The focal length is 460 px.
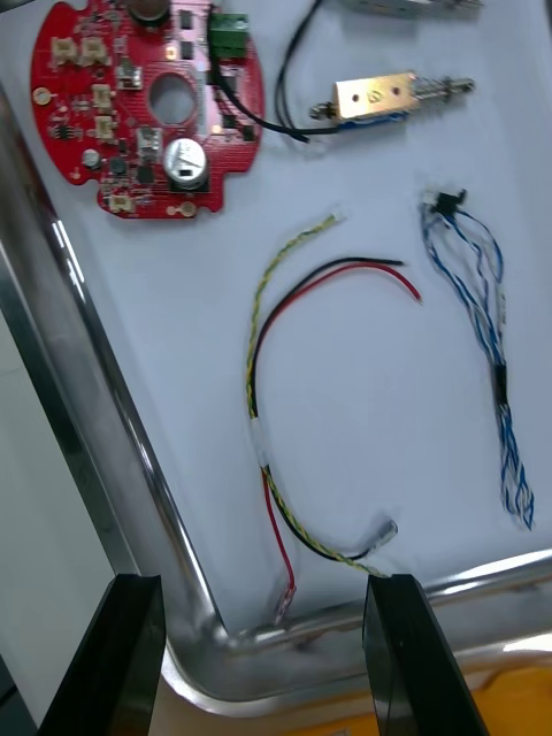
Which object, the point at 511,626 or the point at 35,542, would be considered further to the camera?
the point at 35,542

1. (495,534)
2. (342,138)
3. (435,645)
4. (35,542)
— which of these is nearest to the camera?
(435,645)

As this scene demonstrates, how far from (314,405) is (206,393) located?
4.9cm

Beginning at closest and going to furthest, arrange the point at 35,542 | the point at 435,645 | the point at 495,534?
the point at 435,645 < the point at 495,534 < the point at 35,542

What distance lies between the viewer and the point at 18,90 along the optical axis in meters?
0.186

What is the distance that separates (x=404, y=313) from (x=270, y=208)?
0.072m

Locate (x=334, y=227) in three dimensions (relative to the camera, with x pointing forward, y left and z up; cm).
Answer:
(19.0, -2.8, 5.9)

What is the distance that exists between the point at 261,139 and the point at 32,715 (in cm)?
32.8

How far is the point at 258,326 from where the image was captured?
7.87 inches

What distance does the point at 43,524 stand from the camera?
23.2cm

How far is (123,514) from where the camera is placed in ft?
0.643

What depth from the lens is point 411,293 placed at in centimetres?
19.2

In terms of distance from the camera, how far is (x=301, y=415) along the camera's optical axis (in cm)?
20.6

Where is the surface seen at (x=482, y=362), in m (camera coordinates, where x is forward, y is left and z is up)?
(0.196, -0.094, 0.002)

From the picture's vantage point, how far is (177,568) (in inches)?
8.49

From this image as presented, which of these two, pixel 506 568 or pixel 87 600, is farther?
pixel 87 600

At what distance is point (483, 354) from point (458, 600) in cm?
11.6

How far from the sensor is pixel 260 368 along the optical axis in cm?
20.3

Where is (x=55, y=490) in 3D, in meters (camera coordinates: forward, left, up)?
(0.227, 0.106, -0.062)

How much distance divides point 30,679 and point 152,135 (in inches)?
11.41

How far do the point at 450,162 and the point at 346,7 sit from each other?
7.2cm

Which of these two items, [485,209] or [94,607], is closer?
[485,209]

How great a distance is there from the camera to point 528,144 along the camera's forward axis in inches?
7.03
